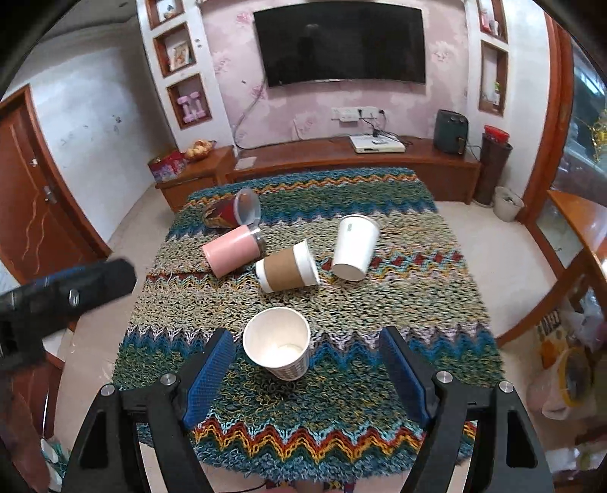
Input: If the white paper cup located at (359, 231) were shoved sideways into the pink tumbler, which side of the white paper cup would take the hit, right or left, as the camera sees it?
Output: left
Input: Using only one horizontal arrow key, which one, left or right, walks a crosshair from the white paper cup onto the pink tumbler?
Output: left
